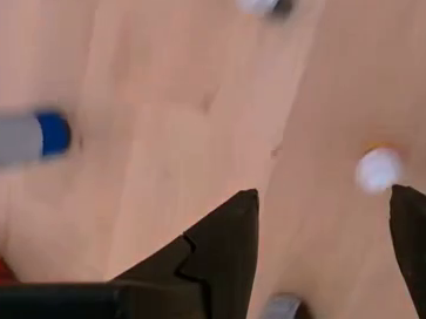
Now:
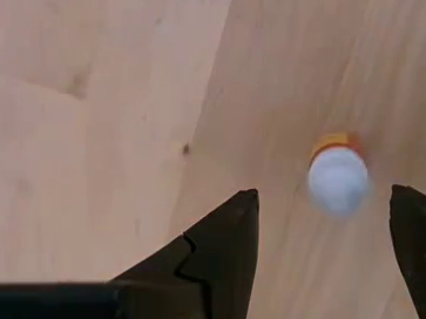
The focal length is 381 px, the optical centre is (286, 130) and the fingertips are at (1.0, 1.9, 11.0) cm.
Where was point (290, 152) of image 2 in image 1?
[347, 155]
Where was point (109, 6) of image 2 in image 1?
[229, 53]
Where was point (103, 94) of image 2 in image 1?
[221, 112]
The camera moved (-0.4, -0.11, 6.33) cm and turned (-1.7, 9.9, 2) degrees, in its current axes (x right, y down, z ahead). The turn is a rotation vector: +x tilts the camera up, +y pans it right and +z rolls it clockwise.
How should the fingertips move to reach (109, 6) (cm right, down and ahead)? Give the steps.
Match in image 1: (229, 53)
Lens distortion: small
With the camera's turn undone = (229, 53) rotated by (1.7, -9.9, -2) degrees = (156, 41)
Shift in x = 156 - 109 = 47 px
Pixels from centre = 156 - 286 = -130 px
Depth = (focal length * move right - pixels from centre * move ahead) / shift = (381 * (-0.4) - (-130) * 6.33) / 47 = (-152.4 - (-822.9)) / 47 = 670.5 / 47 = 14.3 cm
Right of the camera = (x - centre x) * depth / focal length = (109 - 286) * 14.3 / 381 = -6.6 cm
Down from the camera = (y - centre y) * depth / focal length = (6 - 130) * 14.3 / 381 = -4.7 cm
From the fingertips = (right, down, depth) - fingertips = (-6.6, -4.7, 14.3) - (1.0, 1.9, 11.0) = (-7.6, -6.6, 3.3) cm
Between the fingers? no
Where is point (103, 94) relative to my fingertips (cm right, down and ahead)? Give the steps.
Match in image 1: (221, 112)
Lens distortion: small
With the camera's turn undone = (221, 112) rotated by (1.7, -9.9, -2) degrees = (149, 103)
Shift in x = 149 - 103 = 46 px
Pixels from centre = 149 - 286 = -137 px
Depth = (focal length * move right - pixels from centre * move ahead) / shift = (381 * (-0.4) - (-137) * 6.33) / 46 = (-152.4 - (-867.21)) / 46 = 714.81 / 46 = 15.5 cm
Right of the camera = (x - centre x) * depth / focal length = (103 - 286) * 15.5 / 381 = -7.4 cm
Down from the camera = (y - centre y) * depth / focal length = (94 - 130) * 15.5 / 381 = -1.5 cm
From the fingertips = (right, down, depth) - fingertips = (-7.4, -1.5, 15.5) - (1.0, 1.9, 11.0) = (-8.4, -3.4, 4.5) cm
Between the fingers? no
